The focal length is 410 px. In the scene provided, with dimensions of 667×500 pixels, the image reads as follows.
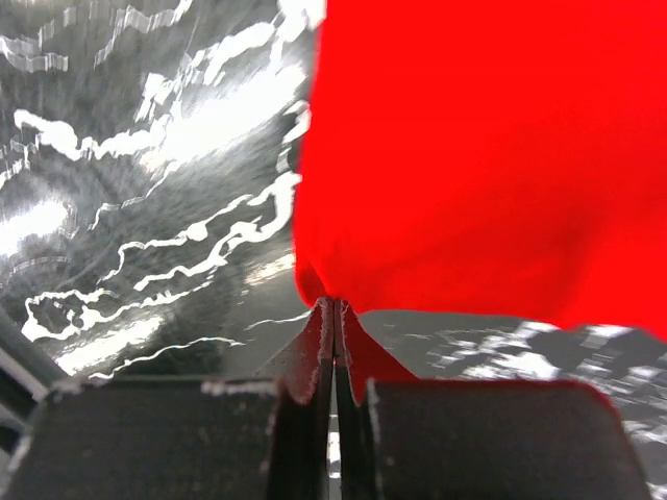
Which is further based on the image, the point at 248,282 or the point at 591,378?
the point at 591,378

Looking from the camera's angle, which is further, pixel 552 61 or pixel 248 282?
pixel 248 282

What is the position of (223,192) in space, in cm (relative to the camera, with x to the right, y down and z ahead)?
(-4.3, -2.4, 15.5)

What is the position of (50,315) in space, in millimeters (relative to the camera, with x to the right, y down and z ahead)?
(-130, 27, 182)

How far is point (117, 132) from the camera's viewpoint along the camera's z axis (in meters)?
0.14

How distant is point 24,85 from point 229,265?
93 mm

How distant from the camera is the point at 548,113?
0.14 metres

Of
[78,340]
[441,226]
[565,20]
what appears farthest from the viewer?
[78,340]

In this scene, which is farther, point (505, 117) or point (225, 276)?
point (225, 276)

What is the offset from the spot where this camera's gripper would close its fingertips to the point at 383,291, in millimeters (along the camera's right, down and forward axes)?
(21, -4, 23)

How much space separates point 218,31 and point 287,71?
0.080ft

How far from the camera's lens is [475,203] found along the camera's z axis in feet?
0.50

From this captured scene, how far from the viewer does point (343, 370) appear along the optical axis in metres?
0.08

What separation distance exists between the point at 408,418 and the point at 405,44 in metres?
0.13

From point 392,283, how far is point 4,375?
19.6 cm

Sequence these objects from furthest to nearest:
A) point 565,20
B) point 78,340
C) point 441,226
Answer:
point 78,340
point 441,226
point 565,20

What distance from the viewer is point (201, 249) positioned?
0.546ft

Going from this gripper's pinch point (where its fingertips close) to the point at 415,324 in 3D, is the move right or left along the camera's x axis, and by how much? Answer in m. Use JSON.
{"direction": "right", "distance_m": 0.037}

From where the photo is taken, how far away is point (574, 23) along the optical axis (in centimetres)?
12.7

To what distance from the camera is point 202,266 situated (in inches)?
6.70

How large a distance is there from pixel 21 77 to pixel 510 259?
0.19m

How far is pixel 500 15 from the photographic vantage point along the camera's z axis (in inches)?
4.94

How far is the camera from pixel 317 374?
8.1 centimetres

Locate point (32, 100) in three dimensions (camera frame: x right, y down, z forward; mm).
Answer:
(-105, -53, 139)

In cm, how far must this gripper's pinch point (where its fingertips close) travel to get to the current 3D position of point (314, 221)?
3.5

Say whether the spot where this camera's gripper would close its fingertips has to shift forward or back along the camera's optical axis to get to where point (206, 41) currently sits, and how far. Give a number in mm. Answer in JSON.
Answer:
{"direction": "back", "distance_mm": 19}
